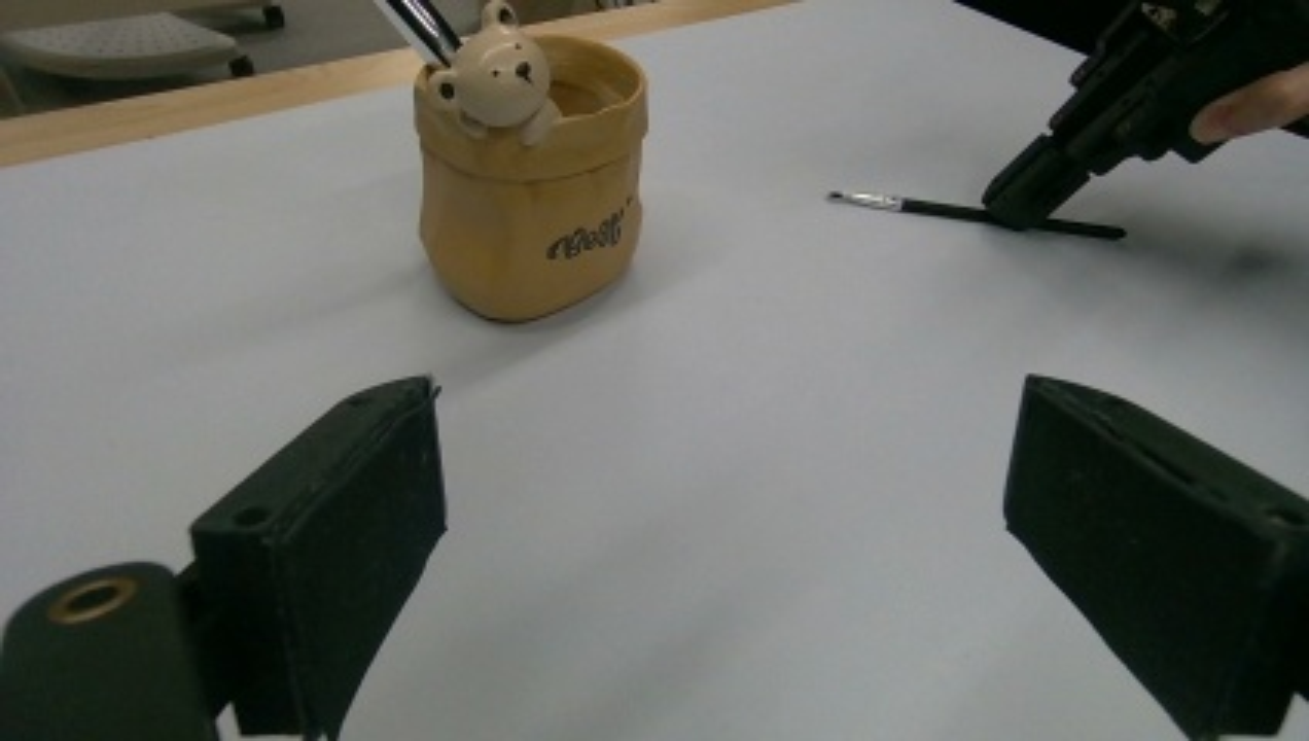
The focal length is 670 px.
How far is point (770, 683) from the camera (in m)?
0.171
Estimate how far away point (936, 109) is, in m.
0.420
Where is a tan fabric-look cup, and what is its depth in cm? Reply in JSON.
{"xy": [529, 223], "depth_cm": 22.2}
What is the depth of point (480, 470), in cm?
20.7
